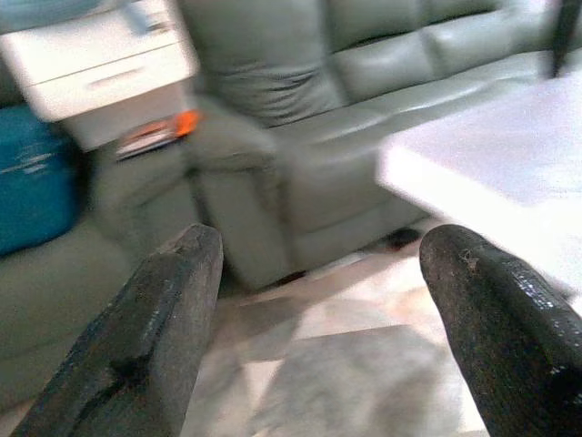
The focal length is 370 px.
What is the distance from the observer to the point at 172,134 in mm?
869

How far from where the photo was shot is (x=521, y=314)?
62mm

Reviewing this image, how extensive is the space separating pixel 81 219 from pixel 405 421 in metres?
0.86

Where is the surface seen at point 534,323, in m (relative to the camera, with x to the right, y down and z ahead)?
(0.040, 0.018, 0.060)

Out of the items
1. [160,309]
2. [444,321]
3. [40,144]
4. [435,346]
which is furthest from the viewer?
[435,346]

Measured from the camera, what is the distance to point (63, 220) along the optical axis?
0.83 metres

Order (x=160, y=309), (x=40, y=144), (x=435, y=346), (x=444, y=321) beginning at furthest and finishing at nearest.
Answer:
(x=435, y=346)
(x=40, y=144)
(x=444, y=321)
(x=160, y=309)

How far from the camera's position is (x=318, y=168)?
3.032 feet

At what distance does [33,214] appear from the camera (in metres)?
0.80

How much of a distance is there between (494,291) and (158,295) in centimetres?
6.1

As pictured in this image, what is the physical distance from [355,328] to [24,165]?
0.88m

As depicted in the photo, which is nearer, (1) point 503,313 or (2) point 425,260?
(1) point 503,313

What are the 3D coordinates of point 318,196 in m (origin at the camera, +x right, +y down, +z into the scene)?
(0.071, -0.050, 0.974)

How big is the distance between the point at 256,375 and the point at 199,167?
21.42 inches

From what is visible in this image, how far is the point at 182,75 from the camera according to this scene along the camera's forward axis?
90.9cm

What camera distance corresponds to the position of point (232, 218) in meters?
0.99

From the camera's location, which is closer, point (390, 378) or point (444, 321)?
point (444, 321)

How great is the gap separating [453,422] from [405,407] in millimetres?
100

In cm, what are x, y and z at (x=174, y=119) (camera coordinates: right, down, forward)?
(-30.1, -24.5, 94.6)

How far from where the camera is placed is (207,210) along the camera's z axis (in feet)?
3.13

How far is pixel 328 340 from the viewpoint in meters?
1.00

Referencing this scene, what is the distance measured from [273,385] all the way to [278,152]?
0.58 meters

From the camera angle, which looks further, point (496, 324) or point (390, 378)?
point (390, 378)
